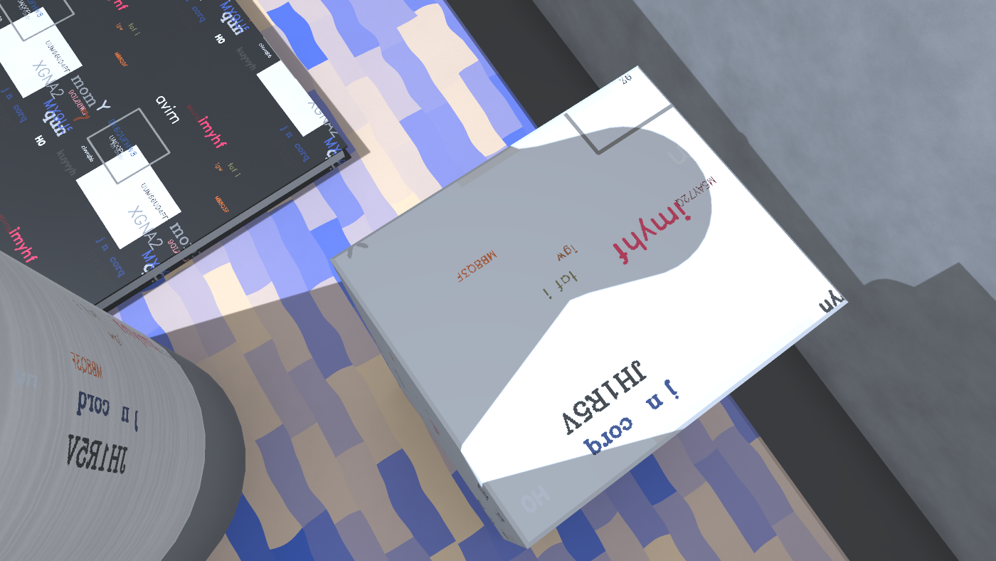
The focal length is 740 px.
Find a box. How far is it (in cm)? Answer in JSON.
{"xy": [580, 302], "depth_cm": 14.2}
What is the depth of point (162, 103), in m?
0.287
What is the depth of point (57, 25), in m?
0.297
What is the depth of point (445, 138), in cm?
29.7
